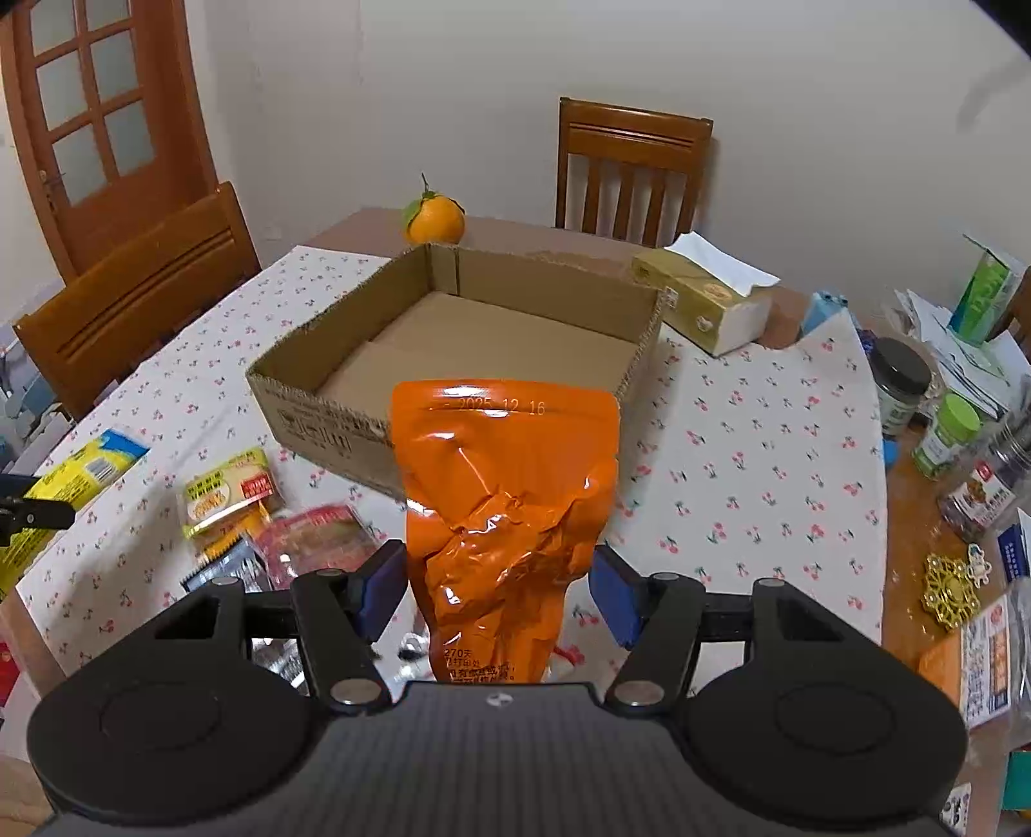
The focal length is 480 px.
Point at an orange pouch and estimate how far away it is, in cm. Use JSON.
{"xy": [506, 508], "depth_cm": 12.9}
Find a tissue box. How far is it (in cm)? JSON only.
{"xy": [705, 300], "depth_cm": 41.9}
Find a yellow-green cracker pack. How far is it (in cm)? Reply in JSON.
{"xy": [225, 493], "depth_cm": 31.7}
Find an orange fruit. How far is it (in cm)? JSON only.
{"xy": [433, 218], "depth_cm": 56.2}
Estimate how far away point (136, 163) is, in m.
1.279
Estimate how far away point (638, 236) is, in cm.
115.8
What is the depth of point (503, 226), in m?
0.665
